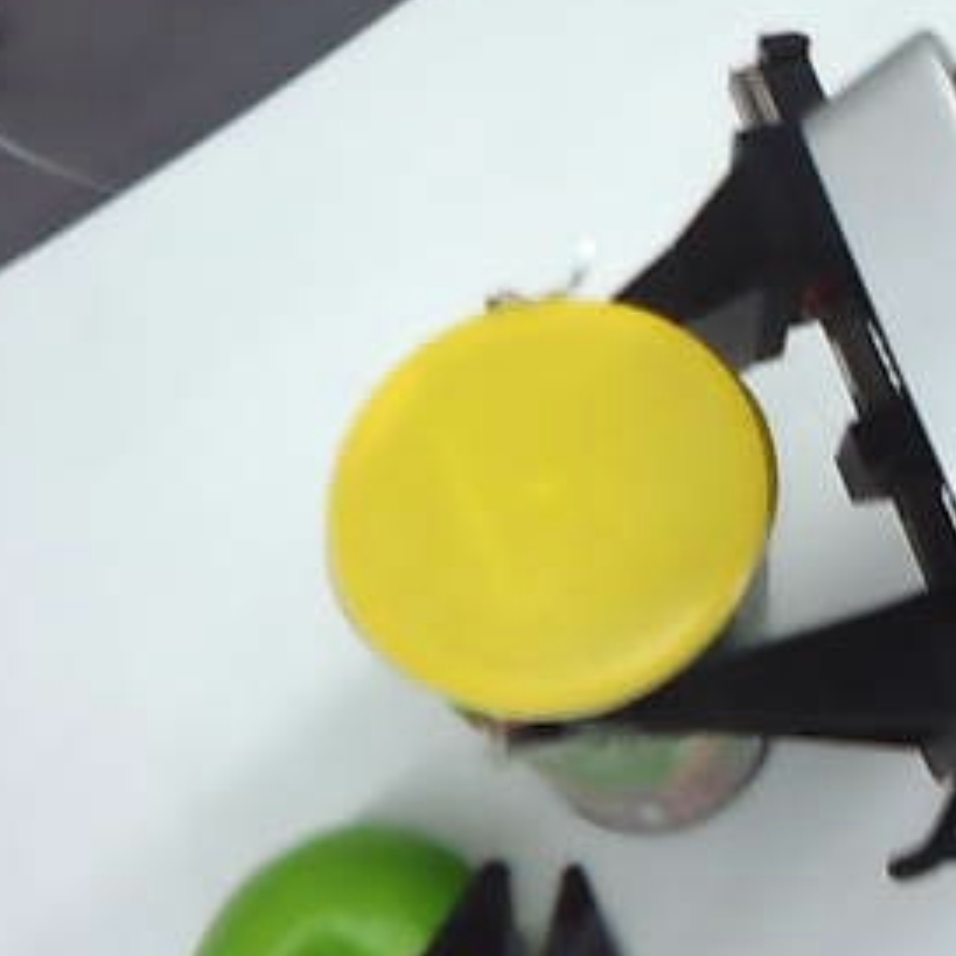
Q: Would the apple have to shift right in the image to move horizontally toward the yellow lid?
A: yes
Q: If the yellow lid were turned to face the apple, would it be facing to the left or right in the photo?
A: left
